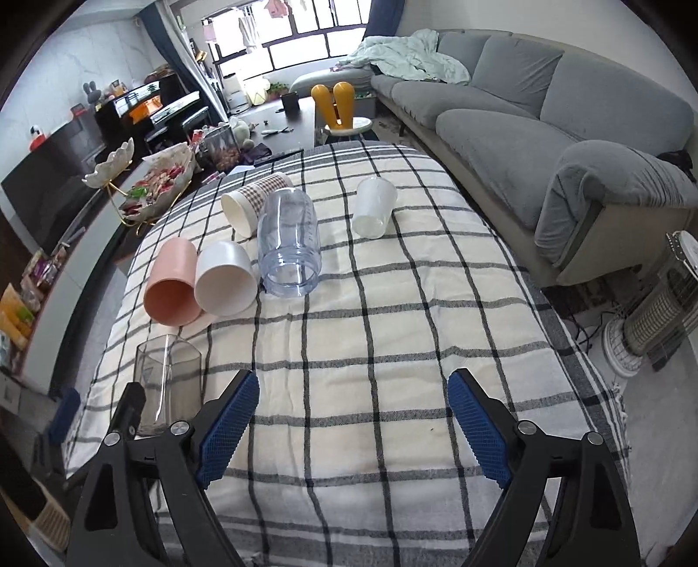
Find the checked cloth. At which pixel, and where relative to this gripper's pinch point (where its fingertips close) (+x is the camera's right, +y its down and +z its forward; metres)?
(393,349), offset (0.034, 0.007, 0.103)

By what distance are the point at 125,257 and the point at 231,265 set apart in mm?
676

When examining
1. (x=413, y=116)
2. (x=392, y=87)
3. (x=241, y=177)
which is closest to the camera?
(x=241, y=177)

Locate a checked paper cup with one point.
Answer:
(255,203)

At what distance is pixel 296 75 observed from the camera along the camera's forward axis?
10.375 ft

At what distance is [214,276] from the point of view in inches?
9.36

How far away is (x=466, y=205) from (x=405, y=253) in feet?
0.44

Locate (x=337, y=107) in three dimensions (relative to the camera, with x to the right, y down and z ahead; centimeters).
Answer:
(-7.3, -94.5, 107.3)

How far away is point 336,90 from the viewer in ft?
3.19

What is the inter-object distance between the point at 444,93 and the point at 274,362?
144.4cm

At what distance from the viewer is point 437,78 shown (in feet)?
4.16

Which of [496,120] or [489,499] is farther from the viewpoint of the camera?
[496,120]

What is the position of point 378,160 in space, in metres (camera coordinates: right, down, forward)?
(0.045, -0.247, 0.429)

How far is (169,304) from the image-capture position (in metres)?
0.27

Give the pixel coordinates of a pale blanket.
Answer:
(410,57)

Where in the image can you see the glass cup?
(168,384)

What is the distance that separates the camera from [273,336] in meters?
0.26

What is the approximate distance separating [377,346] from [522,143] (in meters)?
0.81

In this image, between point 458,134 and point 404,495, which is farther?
point 458,134

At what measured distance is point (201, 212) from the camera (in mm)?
428

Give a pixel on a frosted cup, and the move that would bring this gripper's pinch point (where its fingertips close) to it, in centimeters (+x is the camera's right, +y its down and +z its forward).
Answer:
(373, 207), offset (2.3, -14.1, 16.3)

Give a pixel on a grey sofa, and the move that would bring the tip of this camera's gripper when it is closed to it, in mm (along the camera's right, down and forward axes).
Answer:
[524, 114], offset (840, -950, 748)

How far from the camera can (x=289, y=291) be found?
0.882 ft
